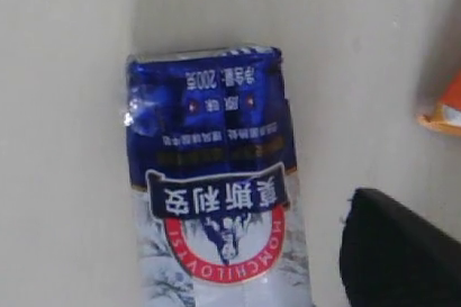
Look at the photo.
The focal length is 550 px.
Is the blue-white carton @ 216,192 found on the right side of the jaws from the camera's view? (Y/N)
Y
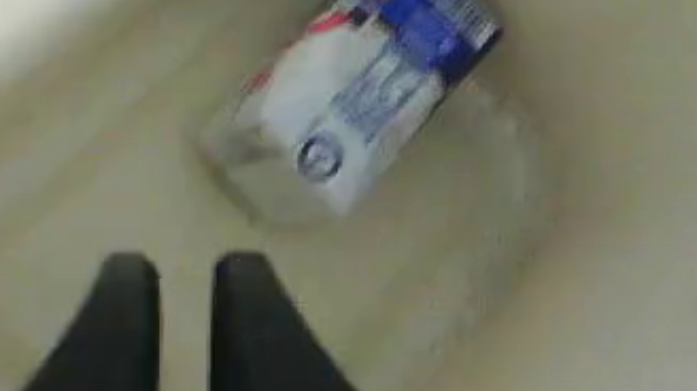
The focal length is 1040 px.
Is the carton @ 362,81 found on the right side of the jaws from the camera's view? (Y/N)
Y
